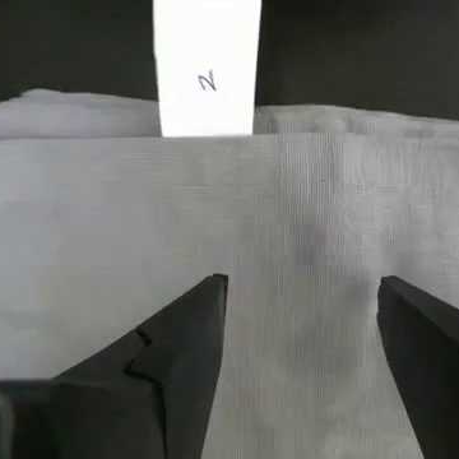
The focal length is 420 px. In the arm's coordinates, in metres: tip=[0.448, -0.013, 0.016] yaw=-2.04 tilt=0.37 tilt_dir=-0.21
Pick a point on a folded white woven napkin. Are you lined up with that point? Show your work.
Folded white woven napkin: pixel (300, 242)
Where the gripper would land: (314, 288)
Offset right in the image: about -0.004 m
Offset up in the image: about 0.014 m
Image right, in the arm's axes = (cos(yaw), sin(yaw)) = (cos(-2.04), sin(-2.04)) = (-0.452, -0.892)
Image up, in the arm's axes = (-sin(yaw), cos(yaw)) = (0.892, -0.452)
Move = offset right * image right + offset up * image up = -0.004 * (-0.452, -0.892) + 0.014 * (0.892, -0.452) = (0.014, -0.003) m
Target = tip + move = (0.448, -0.013) + (0.014, -0.003) = (0.462, -0.016) m
Length of the move = sqrt(0.014^2 + (-0.003)^2) = 0.014 m
Lined up (within 0.02 m)? 0.014 < 0.02, so yes
